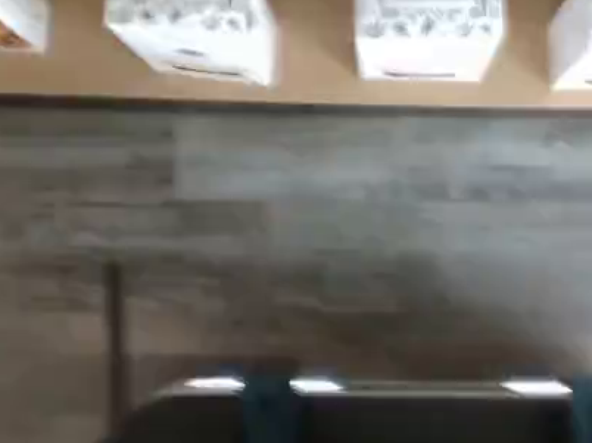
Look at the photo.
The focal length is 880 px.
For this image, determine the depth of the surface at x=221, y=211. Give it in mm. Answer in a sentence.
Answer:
The distance from the camera to the surface at x=221, y=211 is 1012 millimeters.
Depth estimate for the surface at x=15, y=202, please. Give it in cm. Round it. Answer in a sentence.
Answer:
The camera sees the surface at x=15, y=202 at a depth of 103 centimeters.
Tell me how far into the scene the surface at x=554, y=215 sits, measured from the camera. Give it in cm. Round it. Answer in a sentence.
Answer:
From the viewpoint of this photo, the surface at x=554, y=215 is 98 centimeters away.
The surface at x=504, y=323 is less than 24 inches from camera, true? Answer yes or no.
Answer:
no
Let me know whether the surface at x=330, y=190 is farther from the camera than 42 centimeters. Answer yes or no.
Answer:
yes
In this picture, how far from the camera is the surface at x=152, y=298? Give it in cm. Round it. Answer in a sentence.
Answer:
The distance from the camera to the surface at x=152, y=298 is 101 centimeters.
